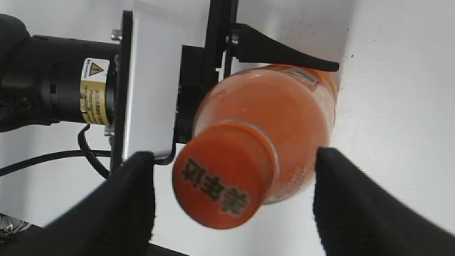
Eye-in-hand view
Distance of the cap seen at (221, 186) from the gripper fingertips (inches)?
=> about 0.6 inches
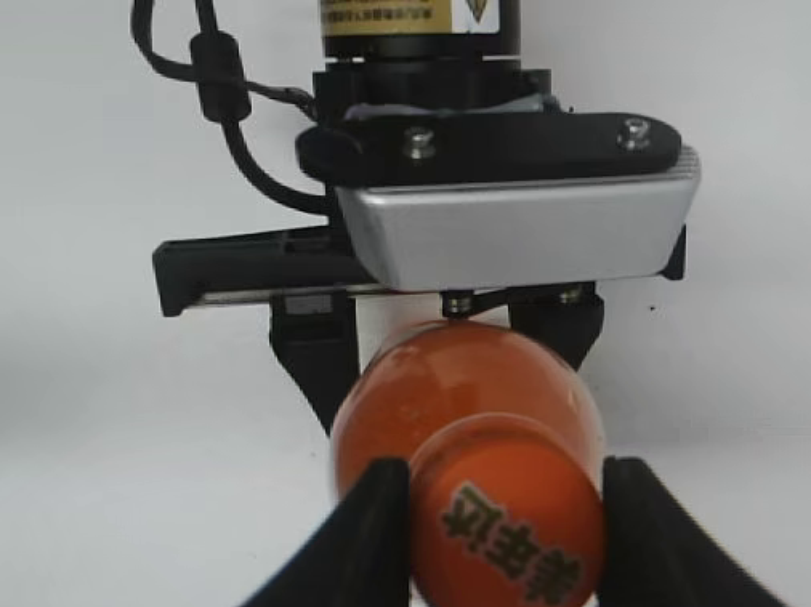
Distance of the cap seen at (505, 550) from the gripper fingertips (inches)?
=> about 0.5 inches
